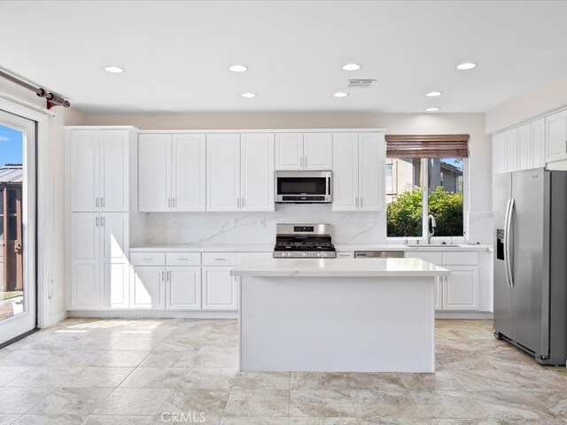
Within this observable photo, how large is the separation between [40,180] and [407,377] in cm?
412

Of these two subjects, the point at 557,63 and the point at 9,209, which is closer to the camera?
the point at 557,63

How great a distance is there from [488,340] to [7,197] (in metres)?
4.97

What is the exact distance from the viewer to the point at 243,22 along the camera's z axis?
9.37 feet

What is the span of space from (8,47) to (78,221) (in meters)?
2.28

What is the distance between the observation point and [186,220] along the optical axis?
5652 millimetres

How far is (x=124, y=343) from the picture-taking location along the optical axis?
166 inches

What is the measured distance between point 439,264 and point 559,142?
179 cm

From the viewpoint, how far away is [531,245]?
3764 millimetres

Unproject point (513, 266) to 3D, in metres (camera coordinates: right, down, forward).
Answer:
(2.11, 0.50, 4.00)

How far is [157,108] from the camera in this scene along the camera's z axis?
5.30m

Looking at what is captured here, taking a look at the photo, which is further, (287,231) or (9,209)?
(287,231)

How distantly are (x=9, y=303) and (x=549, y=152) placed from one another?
216 inches

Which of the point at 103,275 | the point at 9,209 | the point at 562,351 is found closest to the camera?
the point at 562,351

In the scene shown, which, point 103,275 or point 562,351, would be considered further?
point 103,275

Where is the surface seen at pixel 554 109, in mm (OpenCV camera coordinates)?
(2553, -974, 4105)

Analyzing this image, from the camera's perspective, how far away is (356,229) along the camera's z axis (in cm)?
561

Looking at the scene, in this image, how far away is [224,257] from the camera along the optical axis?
5.12m

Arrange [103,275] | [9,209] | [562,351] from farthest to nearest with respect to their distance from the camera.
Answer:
[103,275] > [9,209] > [562,351]

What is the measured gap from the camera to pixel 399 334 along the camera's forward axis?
3.38 metres

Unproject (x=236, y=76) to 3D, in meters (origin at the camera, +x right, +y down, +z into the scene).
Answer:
(-0.43, -1.25, 4.02)

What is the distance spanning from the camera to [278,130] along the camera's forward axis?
530cm

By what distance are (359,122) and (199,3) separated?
3.35 meters
